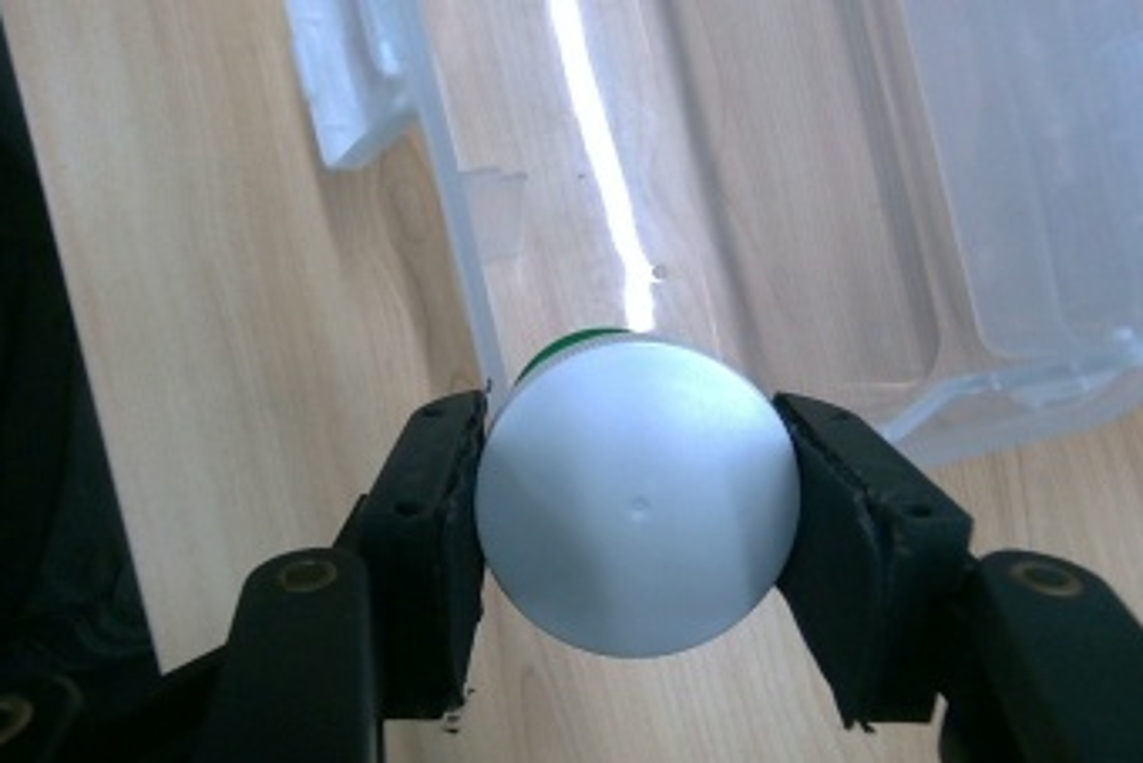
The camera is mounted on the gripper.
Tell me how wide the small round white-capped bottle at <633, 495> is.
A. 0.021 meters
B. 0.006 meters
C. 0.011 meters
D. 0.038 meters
D
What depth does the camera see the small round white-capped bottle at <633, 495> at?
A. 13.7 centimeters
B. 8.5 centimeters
B
